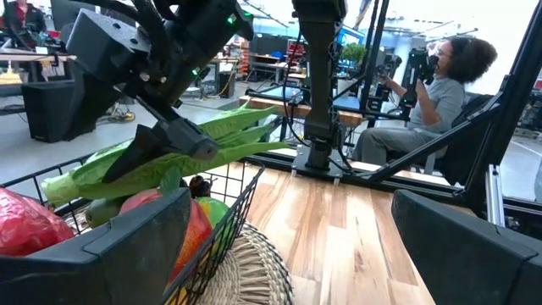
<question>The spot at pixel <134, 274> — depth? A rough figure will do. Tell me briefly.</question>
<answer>About 7 centimetres from the camera.</answer>
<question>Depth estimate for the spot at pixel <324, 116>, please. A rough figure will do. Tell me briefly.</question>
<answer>Estimated at 63 centimetres.</answer>
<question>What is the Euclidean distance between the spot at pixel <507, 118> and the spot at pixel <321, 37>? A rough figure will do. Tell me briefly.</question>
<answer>Around 43 centimetres.</answer>
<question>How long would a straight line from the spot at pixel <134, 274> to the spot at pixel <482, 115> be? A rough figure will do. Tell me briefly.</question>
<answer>That's roughly 72 centimetres.</answer>
